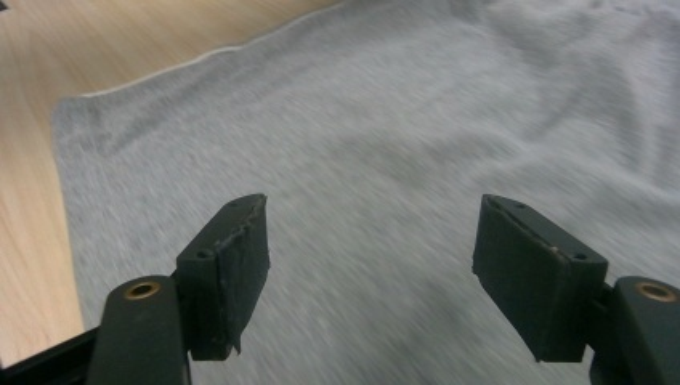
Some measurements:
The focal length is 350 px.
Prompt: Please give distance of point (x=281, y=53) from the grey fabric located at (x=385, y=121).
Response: About 97 mm.

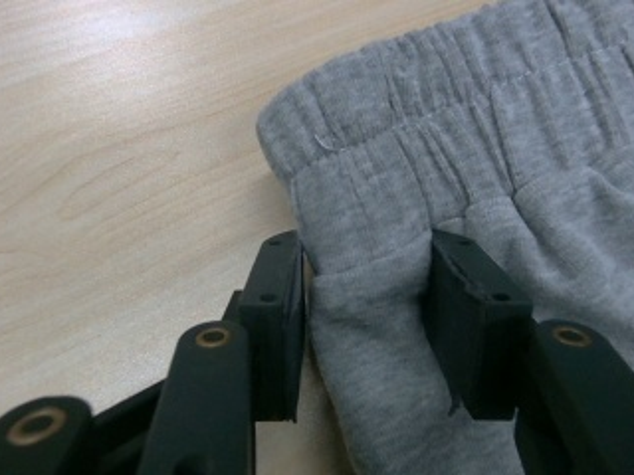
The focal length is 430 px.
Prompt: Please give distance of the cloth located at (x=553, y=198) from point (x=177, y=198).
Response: About 97 mm.

